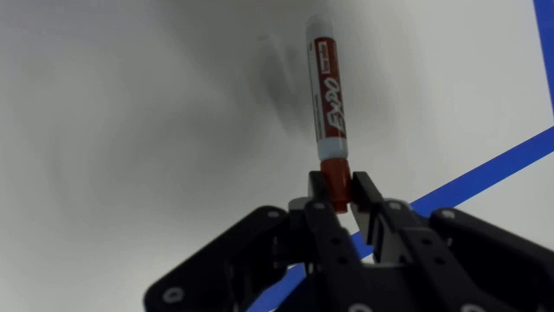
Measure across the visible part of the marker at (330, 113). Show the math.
Actual span ≈ 1.6 cm
Edge pixels: (313, 115), (343, 112)
Span in the image = √((343 − 313)² + (115 − 112)²) = 30 px
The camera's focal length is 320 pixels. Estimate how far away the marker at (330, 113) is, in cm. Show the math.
Distance = focal length × actual span ÷ span in the image = 320 × 1.6 ÷ 30 = 17.1 cm
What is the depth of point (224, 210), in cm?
21.6
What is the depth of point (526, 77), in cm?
26.7
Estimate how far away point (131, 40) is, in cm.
18.4
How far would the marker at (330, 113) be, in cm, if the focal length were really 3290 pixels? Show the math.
Distance = focal length × actual span ÷ span in the image = 3290 × 1.6 ÷ 30 = 175.5 cm
